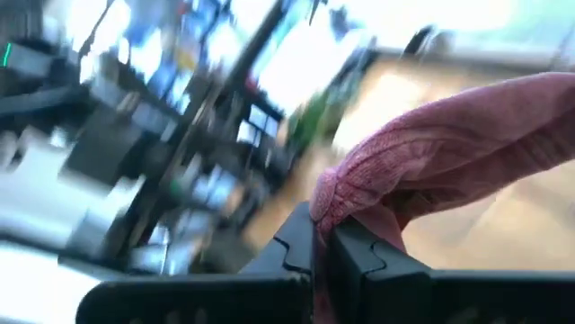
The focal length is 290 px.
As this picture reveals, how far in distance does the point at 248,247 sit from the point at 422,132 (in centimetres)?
60.7

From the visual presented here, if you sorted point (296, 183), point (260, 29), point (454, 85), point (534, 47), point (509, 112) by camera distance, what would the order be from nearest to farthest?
point (509, 112) < point (534, 47) < point (454, 85) < point (296, 183) < point (260, 29)

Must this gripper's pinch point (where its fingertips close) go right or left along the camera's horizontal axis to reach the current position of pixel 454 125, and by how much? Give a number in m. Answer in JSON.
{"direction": "right", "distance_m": 0.040}

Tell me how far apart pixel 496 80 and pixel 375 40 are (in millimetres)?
327

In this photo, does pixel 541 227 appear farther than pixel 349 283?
Yes

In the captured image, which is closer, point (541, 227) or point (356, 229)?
point (356, 229)

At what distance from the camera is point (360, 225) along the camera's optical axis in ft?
0.270

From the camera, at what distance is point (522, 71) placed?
0.381m

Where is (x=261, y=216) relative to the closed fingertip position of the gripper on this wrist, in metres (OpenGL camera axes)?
(-0.080, -0.105, -0.581)

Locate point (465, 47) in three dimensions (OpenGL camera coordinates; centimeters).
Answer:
(28.8, 19.3, -47.7)

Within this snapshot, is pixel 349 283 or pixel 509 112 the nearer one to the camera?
pixel 349 283

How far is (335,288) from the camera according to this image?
8.0 cm

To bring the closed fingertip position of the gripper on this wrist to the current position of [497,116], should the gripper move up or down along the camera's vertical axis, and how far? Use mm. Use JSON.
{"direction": "up", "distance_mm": 33}

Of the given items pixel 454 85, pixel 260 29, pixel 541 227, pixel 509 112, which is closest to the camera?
pixel 509 112

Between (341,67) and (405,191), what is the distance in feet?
2.278

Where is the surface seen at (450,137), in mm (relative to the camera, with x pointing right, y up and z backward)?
(50, 8, -91)

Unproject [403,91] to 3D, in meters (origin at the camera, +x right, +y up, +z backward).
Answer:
(0.212, 0.137, -0.547)

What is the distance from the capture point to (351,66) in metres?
0.704

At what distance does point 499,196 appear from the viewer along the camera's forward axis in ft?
1.125

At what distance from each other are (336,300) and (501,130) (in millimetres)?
72

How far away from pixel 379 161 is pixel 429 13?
63.9 cm

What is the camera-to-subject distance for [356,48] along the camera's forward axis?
72.0cm

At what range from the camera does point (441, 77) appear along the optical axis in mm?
494

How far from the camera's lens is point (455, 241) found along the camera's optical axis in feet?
1.162

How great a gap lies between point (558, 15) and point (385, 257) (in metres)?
0.516

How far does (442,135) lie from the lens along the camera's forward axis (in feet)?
0.297

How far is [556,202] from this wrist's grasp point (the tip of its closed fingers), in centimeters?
32.8
